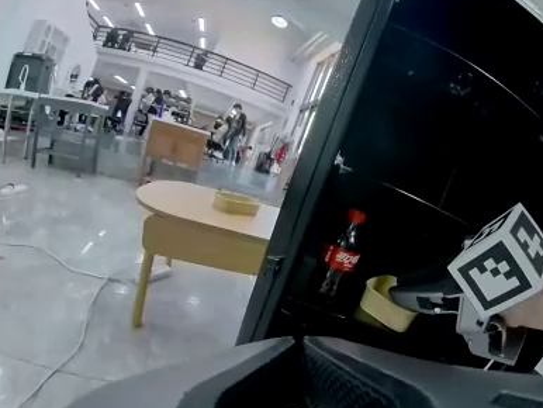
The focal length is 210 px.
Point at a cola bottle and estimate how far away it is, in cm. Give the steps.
Location: (339, 256)
Opposite edges: (323, 296), (361, 211)
Apparent size = √((361 - 323)² + (296 - 211)²) = 93 px
True size ≈ 15.0 cm
Depth = focal length · true size / apparent size = 210 · 15.0 / 93 = 33.9 cm
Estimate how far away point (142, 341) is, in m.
0.554
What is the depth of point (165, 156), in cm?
180.2
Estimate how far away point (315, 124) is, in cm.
19.4
